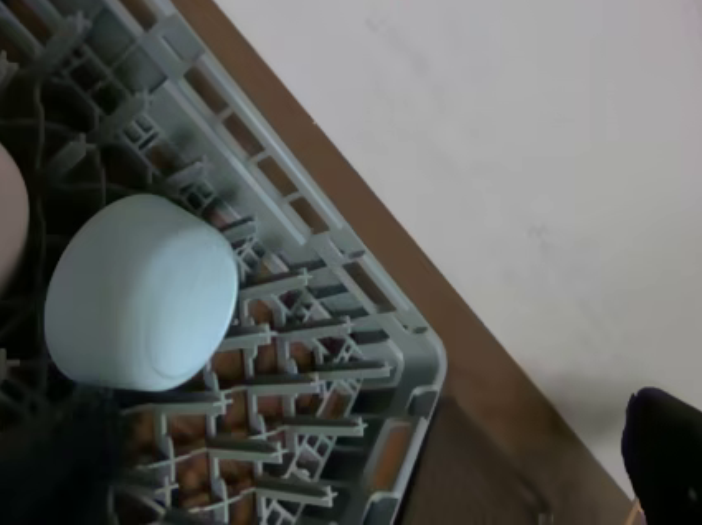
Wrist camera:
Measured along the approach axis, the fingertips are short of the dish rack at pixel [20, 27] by 30.9 centimetres.
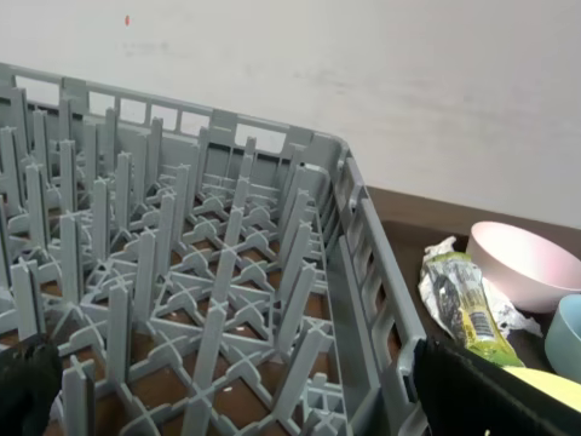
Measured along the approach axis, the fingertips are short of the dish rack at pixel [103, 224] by 21.5 centimetres.
